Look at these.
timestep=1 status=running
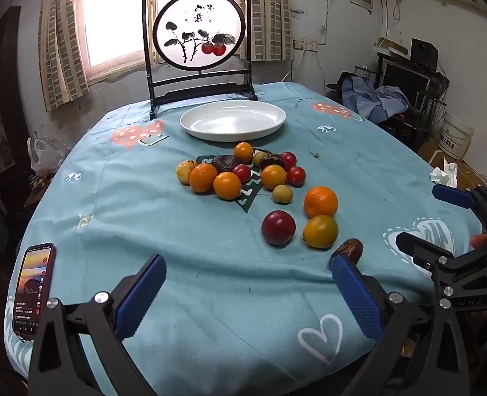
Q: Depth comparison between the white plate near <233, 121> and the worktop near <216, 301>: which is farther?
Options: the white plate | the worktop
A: the white plate
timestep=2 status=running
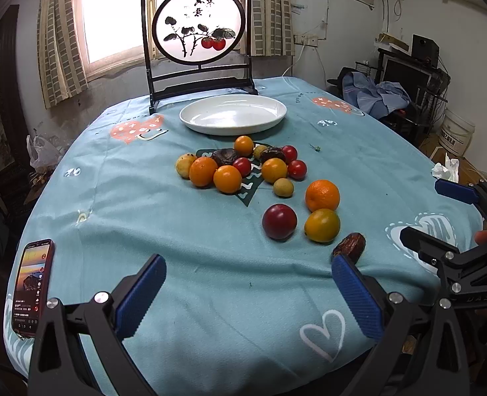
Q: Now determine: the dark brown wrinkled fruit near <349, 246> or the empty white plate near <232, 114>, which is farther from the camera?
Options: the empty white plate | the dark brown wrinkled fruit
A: the empty white plate
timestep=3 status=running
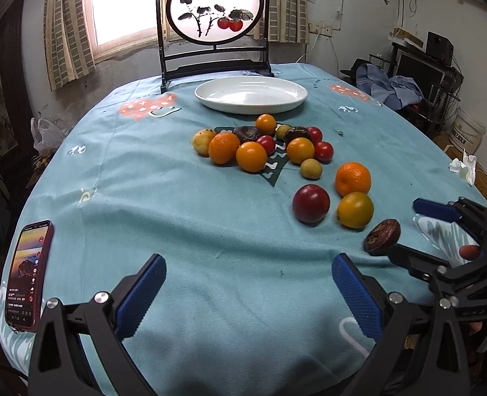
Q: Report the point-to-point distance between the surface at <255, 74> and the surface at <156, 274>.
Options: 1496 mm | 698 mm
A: 698 mm
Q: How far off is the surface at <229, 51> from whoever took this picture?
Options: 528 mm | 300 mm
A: 528 mm
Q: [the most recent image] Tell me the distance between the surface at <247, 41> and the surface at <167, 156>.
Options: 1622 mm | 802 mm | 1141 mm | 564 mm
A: 1141 mm
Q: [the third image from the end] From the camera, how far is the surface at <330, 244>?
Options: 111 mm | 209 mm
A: 209 mm
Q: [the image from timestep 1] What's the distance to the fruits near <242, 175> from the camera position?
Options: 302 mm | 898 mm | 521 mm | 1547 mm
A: 302 mm
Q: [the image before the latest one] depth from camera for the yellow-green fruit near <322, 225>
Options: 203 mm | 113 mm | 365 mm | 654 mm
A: 203 mm
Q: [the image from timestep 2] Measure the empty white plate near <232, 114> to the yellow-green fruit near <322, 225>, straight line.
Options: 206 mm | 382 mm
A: 382 mm
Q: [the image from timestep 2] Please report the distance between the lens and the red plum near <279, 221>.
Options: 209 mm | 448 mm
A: 209 mm
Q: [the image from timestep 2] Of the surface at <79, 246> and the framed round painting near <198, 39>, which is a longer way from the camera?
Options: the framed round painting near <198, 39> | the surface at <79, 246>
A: the framed round painting near <198, 39>
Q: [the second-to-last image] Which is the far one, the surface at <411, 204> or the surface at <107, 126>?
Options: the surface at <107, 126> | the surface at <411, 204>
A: the surface at <107, 126>
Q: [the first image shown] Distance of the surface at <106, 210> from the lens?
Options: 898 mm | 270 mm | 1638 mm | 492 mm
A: 270 mm
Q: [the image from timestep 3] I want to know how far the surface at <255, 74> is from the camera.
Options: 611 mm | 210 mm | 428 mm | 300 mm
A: 611 mm
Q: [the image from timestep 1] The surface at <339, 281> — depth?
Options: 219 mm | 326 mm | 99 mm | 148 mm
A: 99 mm
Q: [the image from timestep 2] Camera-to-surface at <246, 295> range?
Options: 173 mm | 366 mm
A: 173 mm
